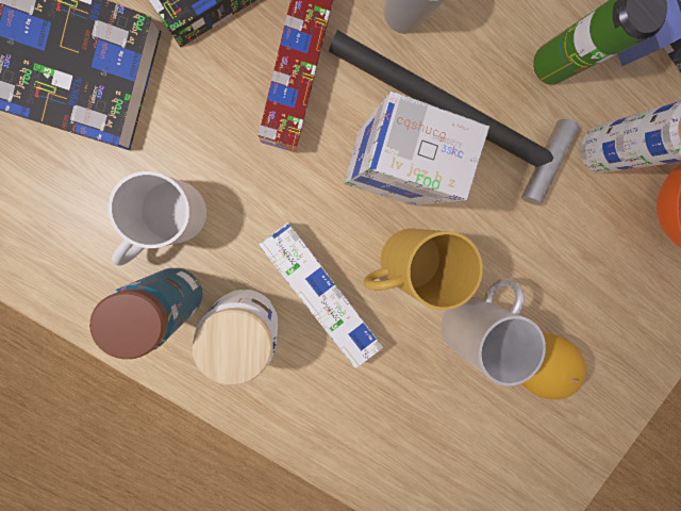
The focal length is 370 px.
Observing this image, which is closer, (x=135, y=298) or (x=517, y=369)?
(x=135, y=298)

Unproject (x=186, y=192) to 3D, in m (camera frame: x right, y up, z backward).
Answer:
(-0.157, 0.065, -0.378)

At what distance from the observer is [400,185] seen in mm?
359

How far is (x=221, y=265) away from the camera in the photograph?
455mm

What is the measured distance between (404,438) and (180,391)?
1.000ft

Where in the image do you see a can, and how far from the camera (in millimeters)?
(598, 37), 385 millimeters

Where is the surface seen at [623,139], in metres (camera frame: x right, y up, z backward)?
(0.333, 0.136, -0.436)

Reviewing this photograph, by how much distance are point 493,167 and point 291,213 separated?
273 mm

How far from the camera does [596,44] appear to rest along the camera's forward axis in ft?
1.282

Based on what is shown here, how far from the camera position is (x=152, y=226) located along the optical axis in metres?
0.436

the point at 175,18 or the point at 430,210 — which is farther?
the point at 430,210

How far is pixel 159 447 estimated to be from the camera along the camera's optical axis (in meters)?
1.342

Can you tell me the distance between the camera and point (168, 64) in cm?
42.4

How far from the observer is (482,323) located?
41.8 cm

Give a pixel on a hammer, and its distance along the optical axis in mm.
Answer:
[439, 98], 446 mm

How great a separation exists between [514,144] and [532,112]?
0.065 metres

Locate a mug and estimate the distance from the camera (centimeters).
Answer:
[432, 267], 48.9 centimeters

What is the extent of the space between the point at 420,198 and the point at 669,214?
13.62 inches

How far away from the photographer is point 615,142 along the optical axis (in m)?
0.446

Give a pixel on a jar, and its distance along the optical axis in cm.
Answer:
(236,338), 36.7 cm

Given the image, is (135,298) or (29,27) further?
(29,27)
